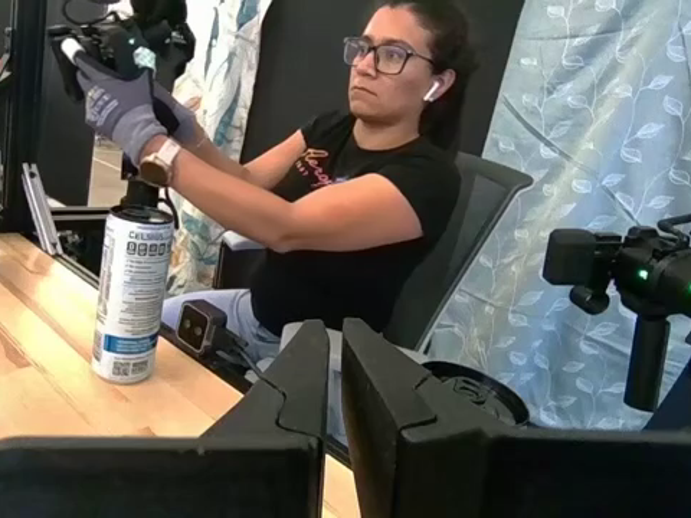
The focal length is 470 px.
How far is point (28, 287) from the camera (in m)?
0.568
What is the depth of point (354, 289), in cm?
73.2
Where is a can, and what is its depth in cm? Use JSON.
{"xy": [138, 225], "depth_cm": 39.3}
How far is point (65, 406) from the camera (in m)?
0.386
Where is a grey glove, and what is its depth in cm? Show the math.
Position in the image: (120, 110)
Edges: (87, 116), (152, 98)
Size in pixels = √((152 − 87)² + (116 − 98)²) = 67 px
Physical size ≈ 6.5 cm
Depth = focal length × physical size / size in pixels = 470 × 6.5 / 67 = 45.6 cm
